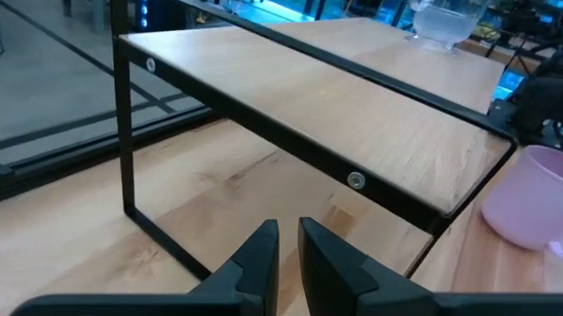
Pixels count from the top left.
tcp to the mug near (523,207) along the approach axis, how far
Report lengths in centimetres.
The along-axis distance from the fingertips to the mug near (523,207) works out to 20.6 cm.
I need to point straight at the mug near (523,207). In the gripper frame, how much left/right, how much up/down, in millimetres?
To line the gripper up with the mug near (523,207) in its own frame, it should move 273 mm right and 88 mm down.
